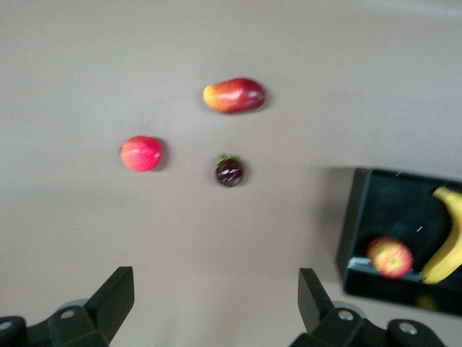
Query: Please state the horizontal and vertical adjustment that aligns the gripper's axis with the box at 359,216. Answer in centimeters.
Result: Shift 23 cm right and 4 cm down.
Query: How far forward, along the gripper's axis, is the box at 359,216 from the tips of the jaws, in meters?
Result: 0.32 m or so.
